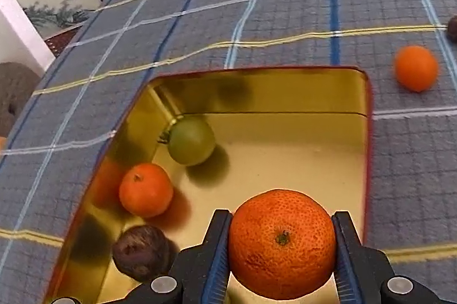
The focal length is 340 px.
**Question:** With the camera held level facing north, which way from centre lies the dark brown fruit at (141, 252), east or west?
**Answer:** West.

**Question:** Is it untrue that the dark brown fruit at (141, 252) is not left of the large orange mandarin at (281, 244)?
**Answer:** Yes.

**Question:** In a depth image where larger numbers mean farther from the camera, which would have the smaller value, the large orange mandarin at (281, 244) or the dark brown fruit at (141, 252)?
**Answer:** The large orange mandarin.

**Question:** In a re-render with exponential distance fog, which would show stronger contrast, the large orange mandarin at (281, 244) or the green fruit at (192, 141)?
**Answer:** The large orange mandarin.

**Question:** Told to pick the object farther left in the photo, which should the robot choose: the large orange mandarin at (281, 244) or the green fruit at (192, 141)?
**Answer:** The green fruit.

